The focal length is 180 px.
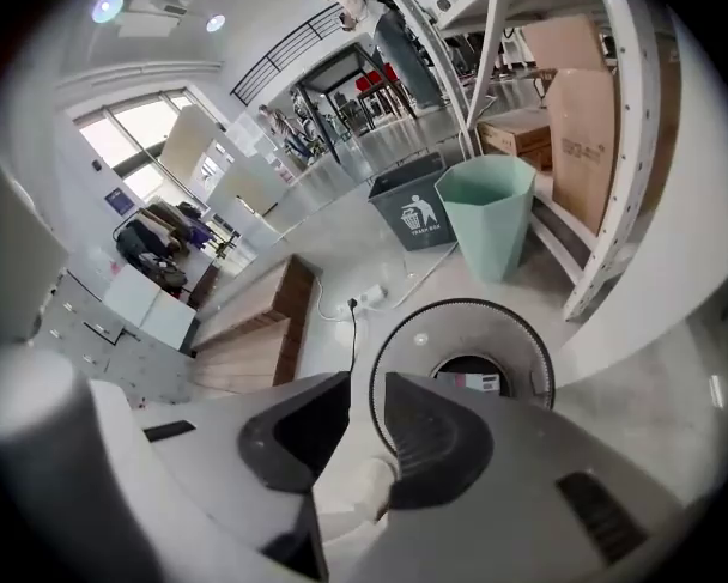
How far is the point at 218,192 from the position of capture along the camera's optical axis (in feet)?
6.53

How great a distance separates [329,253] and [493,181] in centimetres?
76.3

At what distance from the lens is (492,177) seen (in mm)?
361

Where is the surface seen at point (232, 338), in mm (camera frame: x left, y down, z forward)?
(862, 314, 1022)

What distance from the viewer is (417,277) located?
0.64m

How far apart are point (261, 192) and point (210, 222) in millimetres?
1375

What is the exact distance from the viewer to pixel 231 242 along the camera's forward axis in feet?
9.21

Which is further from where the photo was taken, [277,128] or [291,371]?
[277,128]

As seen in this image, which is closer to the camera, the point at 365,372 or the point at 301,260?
the point at 365,372

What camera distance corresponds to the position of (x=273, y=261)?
3.153 feet

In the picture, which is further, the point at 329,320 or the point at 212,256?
the point at 212,256

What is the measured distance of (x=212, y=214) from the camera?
2.46 meters

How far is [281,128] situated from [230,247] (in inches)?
106.63

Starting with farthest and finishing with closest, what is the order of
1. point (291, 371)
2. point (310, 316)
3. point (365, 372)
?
point (310, 316), point (291, 371), point (365, 372)

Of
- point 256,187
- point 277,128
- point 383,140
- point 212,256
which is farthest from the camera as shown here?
point 277,128

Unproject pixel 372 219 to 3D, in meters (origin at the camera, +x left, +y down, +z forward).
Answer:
(-0.039, -0.316, 0.755)

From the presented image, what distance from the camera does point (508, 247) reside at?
1.123 feet

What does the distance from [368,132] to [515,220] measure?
237.6 centimetres

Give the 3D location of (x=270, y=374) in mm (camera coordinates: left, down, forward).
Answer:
(373, 331, 639)

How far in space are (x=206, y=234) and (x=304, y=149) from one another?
2708 mm

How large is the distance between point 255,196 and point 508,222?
112.34 inches

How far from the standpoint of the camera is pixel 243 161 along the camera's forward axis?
179.2cm

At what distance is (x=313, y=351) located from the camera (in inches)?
28.54
